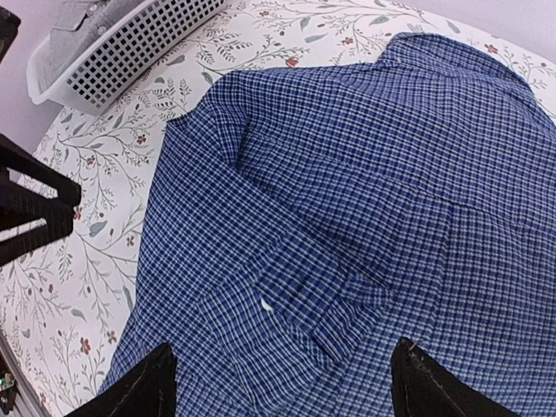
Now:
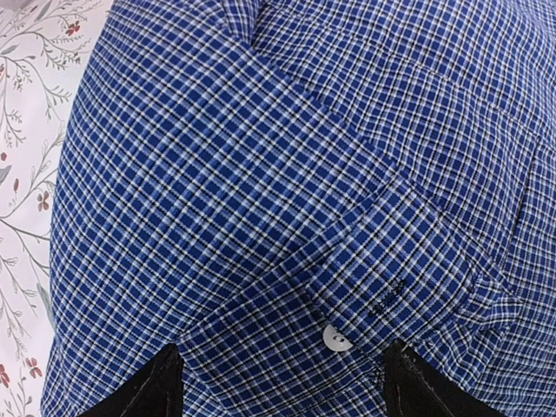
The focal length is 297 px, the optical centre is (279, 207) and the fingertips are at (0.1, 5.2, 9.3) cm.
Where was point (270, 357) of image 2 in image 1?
[240, 312]
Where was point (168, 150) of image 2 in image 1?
[196, 215]
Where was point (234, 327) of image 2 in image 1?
[225, 296]
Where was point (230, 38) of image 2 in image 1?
[222, 162]
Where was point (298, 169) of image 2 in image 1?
[253, 222]
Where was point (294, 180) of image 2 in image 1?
[251, 228]
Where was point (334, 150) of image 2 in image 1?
[271, 212]
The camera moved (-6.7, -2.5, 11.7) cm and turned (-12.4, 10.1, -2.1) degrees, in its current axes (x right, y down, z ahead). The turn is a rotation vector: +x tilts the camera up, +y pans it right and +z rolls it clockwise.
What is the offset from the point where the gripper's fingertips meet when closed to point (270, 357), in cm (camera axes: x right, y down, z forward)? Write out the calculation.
In image 1: (240, 312)
Lens distortion: large, but it mostly cancels out here
Without the rotation = (240, 312) rotated by (12.4, -10.1, 2.1) degrees = (185, 244)
Parallax in y = 244 − 357 = -113 px
Pixels from centre = 244 − 207 = 37 px
Depth = (focal length × move down − pixels from centre × move ahead) ÷ parallax = (297 × (-2.5) − 37 × 11.7) ÷ (-113) = (-742.5 − 432.9) ÷ (-113) = -1175.4 ÷ (-113) = 10.4 cm
Right of the camera ≈ -0.3 cm
Down from the camera ≈ 5.8 cm
Offset = (right, down, depth) − fingertips = (-0.3, 5.8, 10.4) − (0.1, 5.2, 9.3) = (-0.4, 0.6, 1.1) cm
Is that point where the fingertips would close? maybe
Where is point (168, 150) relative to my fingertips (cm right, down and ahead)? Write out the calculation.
In image 1: (196, 215)
Lens distortion: too large to triangulate
Estimated depth ≈ 9.8 cm
Right of the camera ≈ -3.9 cm
Down from the camera ≈ -2.0 cm
Offset = (right, down, depth) − fingertips = (-3.9, -2.0, 9.8) − (0.1, 5.2, 9.3) = (-4.0, -7.2, 0.5) cm
Is that point where the fingertips would close? no
